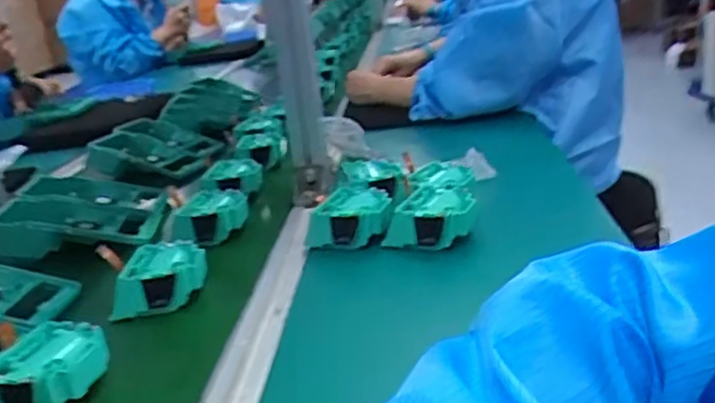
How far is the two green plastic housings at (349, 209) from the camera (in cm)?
72.8
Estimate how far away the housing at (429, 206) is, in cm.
69.7
